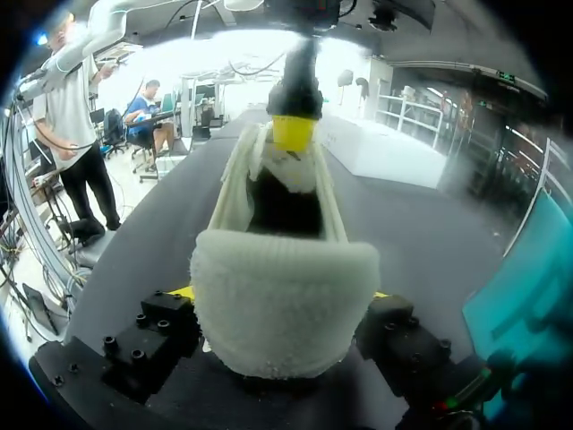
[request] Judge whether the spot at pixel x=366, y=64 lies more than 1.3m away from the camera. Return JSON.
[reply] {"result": true}
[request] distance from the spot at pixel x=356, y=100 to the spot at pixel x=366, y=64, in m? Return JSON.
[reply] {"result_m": 1.12}
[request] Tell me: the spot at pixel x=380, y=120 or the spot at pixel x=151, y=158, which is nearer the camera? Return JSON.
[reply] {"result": "spot at pixel x=151, y=158"}
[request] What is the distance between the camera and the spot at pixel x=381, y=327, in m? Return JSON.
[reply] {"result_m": 0.06}
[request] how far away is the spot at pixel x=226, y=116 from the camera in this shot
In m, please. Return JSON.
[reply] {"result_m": 3.67}
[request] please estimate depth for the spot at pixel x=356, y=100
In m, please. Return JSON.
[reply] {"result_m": 3.71}
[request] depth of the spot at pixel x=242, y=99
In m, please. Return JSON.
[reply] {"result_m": 3.51}
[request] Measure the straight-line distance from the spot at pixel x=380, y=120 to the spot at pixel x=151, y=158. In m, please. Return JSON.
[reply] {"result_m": 5.07}
